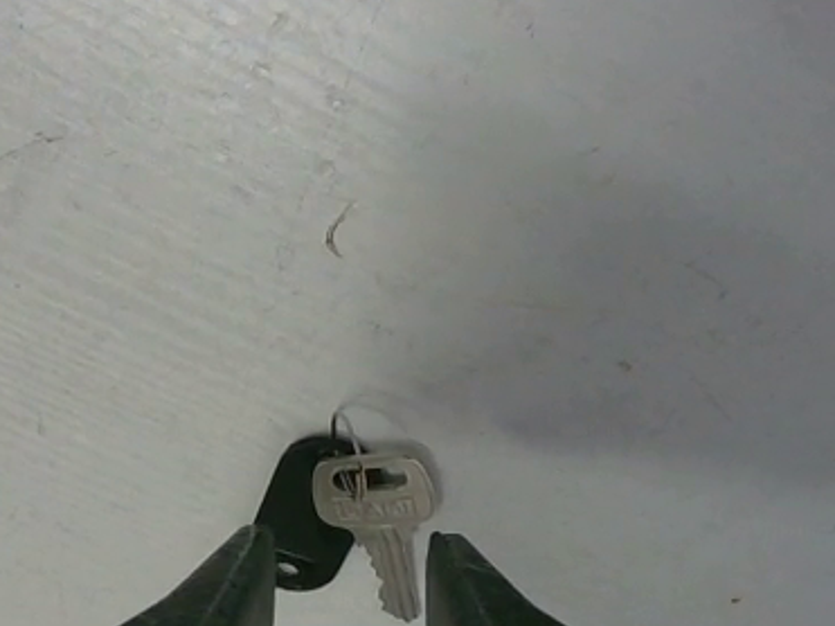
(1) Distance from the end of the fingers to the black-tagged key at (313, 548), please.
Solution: 4.9cm
